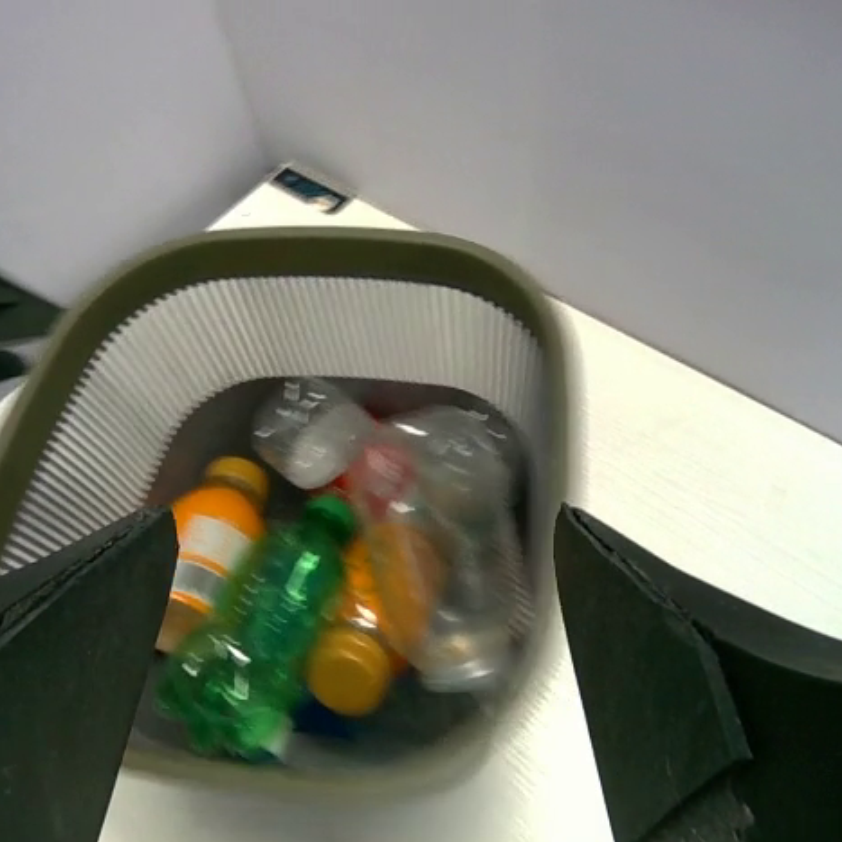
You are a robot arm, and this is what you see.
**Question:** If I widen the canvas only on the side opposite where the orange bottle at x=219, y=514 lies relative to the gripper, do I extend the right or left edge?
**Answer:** Right.

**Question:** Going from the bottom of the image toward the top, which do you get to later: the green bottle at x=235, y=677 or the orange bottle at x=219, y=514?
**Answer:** The orange bottle.

